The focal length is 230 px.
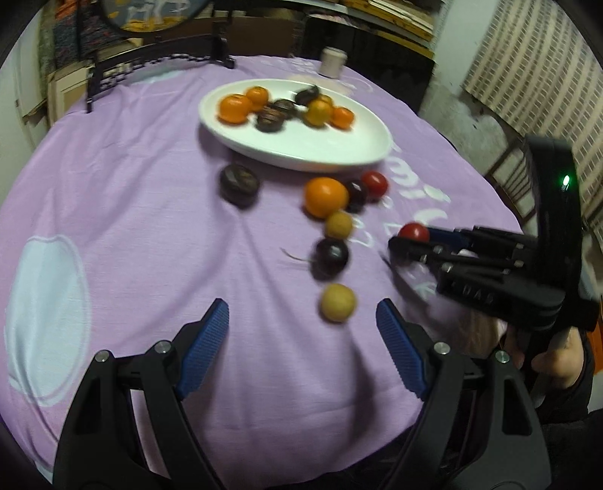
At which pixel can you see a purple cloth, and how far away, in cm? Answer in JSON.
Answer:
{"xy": [151, 225], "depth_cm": 15.9}

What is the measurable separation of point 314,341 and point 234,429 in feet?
0.253

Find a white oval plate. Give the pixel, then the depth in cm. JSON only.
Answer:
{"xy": [321, 144], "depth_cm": 27.0}

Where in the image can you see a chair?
[508,177]

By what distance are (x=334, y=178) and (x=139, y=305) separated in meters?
0.217

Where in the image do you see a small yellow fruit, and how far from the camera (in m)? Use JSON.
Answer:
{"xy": [338, 303], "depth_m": 0.141}

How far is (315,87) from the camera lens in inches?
10.78

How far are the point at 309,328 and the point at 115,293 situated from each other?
141mm

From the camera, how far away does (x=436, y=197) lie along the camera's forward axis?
271 mm

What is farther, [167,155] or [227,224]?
[167,155]

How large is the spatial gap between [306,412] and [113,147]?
0.336 meters

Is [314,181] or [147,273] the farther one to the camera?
[314,181]

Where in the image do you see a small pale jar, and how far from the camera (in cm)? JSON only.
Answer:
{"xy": [333, 62], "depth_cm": 48.7}

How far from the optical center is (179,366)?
0.210 feet

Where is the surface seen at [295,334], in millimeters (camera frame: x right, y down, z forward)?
(-4, 61, 139)

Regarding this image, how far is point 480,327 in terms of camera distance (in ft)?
0.527

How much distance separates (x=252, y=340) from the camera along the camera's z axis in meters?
0.130

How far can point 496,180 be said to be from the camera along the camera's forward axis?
83.1 cm

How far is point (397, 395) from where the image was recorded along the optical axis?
0.395 ft

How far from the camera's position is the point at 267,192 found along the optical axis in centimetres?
21.0

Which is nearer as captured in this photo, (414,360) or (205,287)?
(414,360)

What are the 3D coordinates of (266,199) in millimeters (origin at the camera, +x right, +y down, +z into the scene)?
(-31, -35, 205)
